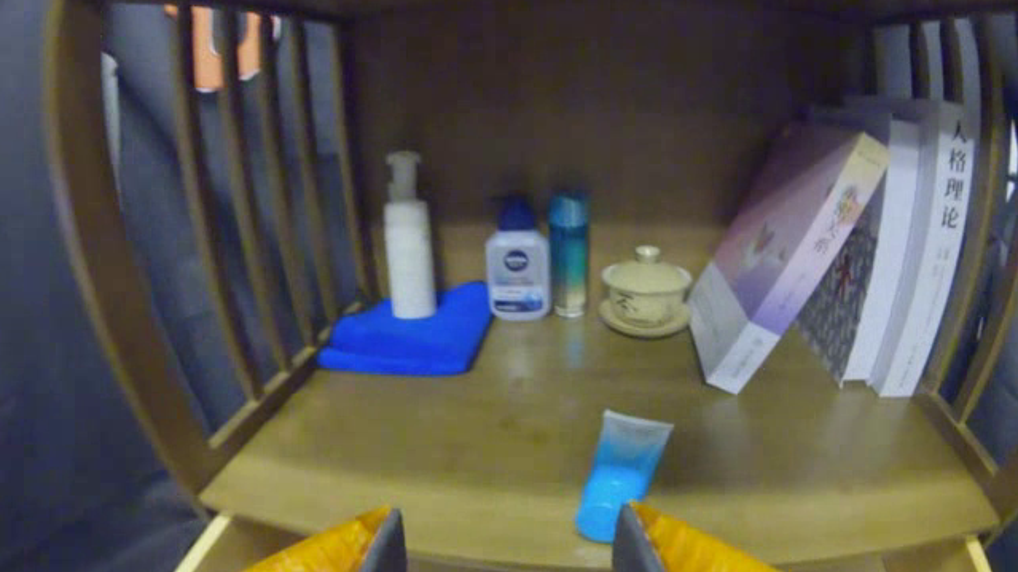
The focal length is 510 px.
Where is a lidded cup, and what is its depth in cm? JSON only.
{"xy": [647, 290], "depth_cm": 43.5}
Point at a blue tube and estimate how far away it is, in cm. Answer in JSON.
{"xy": [620, 474], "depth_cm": 26.1}
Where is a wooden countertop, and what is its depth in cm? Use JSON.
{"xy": [445, 448], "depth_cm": 33.3}
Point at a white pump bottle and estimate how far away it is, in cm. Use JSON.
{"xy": [407, 241], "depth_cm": 48.0}
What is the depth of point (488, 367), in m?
0.435
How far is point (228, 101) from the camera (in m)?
0.298
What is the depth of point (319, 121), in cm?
43.7
